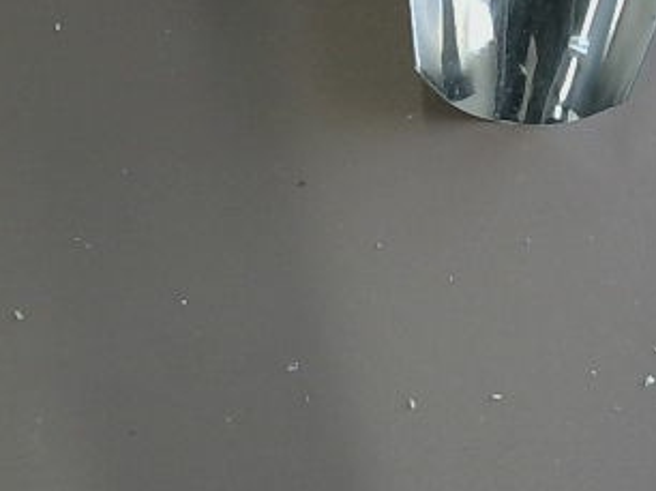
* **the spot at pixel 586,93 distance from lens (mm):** 298
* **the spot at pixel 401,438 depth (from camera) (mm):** 340
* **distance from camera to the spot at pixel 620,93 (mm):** 296
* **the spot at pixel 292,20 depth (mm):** 328
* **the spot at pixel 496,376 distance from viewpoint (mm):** 333
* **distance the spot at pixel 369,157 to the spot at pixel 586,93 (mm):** 75
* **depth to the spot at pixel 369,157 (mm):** 330
